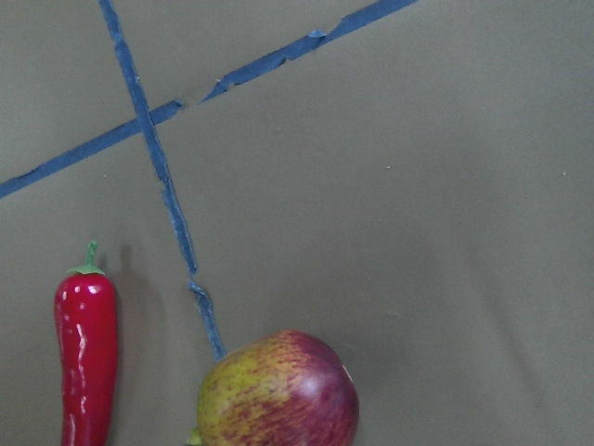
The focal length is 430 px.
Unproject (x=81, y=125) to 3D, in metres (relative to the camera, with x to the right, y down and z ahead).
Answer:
(-0.150, -0.066, 0.296)

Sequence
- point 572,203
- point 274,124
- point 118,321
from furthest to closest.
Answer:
point 118,321 → point 274,124 → point 572,203

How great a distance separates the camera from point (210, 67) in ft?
0.895

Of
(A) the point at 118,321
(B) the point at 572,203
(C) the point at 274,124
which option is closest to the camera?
(B) the point at 572,203

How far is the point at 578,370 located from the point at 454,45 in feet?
0.606

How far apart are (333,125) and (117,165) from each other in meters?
0.148

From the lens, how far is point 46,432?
0.980 feet

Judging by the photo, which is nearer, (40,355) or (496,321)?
(496,321)

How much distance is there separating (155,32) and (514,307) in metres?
0.275

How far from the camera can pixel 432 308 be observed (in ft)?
0.785

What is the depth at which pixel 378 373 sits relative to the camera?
0.807 feet

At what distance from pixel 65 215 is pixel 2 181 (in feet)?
0.200

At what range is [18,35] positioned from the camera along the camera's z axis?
0.311 metres

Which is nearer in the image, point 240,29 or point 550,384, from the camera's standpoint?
point 550,384

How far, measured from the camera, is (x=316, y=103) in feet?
0.841

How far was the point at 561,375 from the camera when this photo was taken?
0.224 meters

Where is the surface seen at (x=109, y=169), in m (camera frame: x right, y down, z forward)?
(-0.127, -0.035, 0.290)

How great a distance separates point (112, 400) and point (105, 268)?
0.085m

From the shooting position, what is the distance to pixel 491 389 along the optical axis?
0.759 ft

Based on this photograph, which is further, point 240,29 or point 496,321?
point 240,29

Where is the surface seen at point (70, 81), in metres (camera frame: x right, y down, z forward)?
(-0.159, -0.098, 0.299)

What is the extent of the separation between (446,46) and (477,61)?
19mm

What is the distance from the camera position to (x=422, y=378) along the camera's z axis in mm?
240
